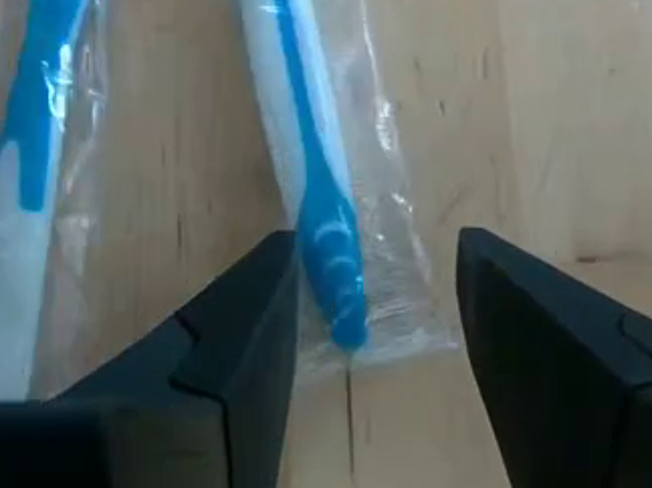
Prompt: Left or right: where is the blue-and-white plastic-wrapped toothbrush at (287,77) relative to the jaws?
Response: left

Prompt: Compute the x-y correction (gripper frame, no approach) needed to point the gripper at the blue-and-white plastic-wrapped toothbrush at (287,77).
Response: left: 0.017 m, up: 0.027 m

